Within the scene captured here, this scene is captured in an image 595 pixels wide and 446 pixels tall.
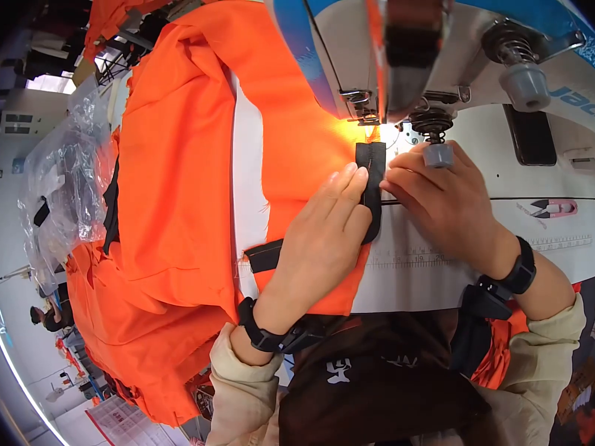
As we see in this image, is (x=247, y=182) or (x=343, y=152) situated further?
(x=247, y=182)

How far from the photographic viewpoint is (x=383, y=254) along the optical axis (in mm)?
234

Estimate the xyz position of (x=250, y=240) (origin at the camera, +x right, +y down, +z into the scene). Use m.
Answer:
(-0.059, 0.021, 0.285)

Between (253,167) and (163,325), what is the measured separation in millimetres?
489

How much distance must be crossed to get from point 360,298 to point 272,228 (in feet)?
0.437

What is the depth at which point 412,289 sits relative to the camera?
22.5 centimetres

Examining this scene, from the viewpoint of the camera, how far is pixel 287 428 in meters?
0.168

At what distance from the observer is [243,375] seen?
9.37 inches

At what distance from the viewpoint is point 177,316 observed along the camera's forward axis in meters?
0.514

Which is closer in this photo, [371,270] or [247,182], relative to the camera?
[371,270]

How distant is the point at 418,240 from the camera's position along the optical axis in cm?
22.0

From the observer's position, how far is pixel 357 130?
22.4 centimetres

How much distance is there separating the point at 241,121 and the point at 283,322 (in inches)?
9.96

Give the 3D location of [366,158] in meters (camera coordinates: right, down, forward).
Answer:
(0.071, -0.067, 0.223)

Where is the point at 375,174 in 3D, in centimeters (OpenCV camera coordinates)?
(7.9, -5.0, 22.2)

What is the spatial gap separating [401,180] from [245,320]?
0.214m

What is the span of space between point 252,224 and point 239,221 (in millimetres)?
21

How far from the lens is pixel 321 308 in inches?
10.10

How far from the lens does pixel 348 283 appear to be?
244 millimetres

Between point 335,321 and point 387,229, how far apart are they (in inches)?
8.96
